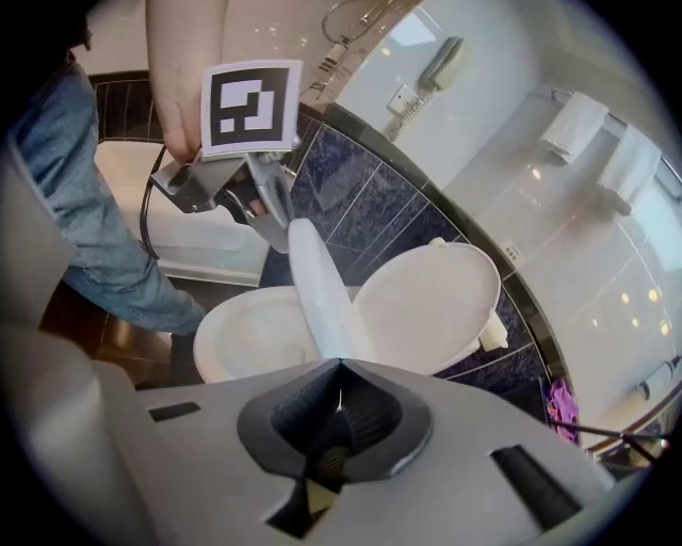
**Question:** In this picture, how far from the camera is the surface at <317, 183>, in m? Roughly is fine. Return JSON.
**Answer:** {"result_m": 0.49}

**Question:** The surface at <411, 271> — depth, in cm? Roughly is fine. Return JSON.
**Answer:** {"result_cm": 48}

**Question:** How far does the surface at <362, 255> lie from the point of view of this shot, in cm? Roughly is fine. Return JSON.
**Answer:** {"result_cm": 88}

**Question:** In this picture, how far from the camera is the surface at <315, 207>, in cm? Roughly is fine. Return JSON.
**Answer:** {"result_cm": 56}

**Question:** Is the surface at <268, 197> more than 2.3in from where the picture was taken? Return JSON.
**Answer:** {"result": true}

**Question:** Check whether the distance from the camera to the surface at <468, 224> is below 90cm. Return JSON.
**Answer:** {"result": true}

